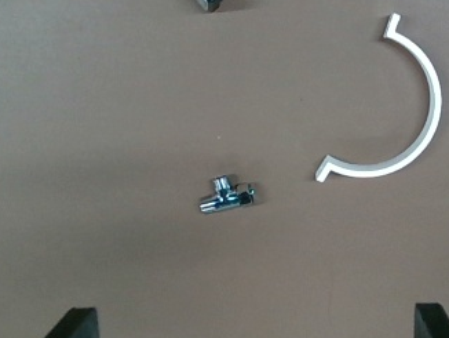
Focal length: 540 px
Query: you're the gripper. is the small metal fitting located at (229,195) less than 100 centimetres from your fingertips? Answer yes or no.
Result: yes
Query: What is the separation between the fingertips and the white curved strip located at (331,164)? (in cm)
Result: about 41 centimetres
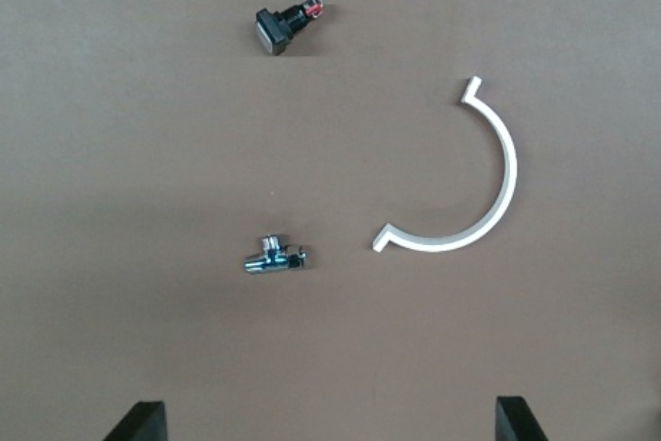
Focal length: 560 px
Query: you're the gripper. is the white curved strip less than 90 centimetres from your fingertips? Answer yes or no.
Result: yes
Query: What is the separation between the fingertips and the small metal fitting located at (275,258)? (in cm)
Result: about 40 centimetres
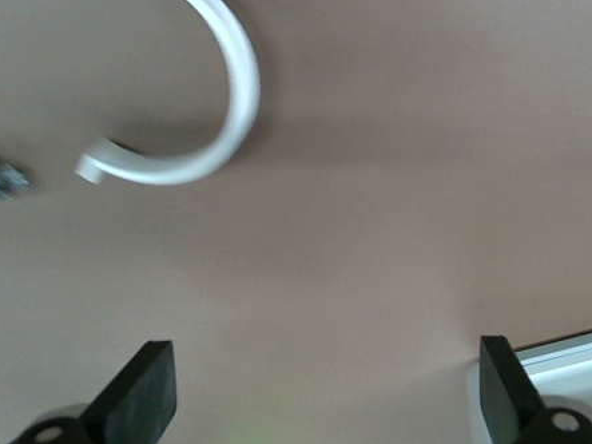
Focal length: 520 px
Query: you're the gripper. is the white curved strip less than 70 centimetres from your fingertips? Answer yes or no.
Result: yes
